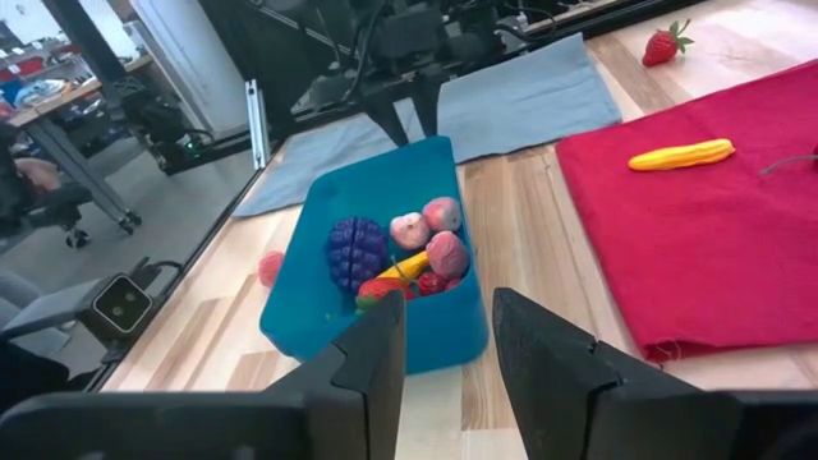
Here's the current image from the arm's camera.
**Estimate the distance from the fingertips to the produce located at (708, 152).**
283 millimeters

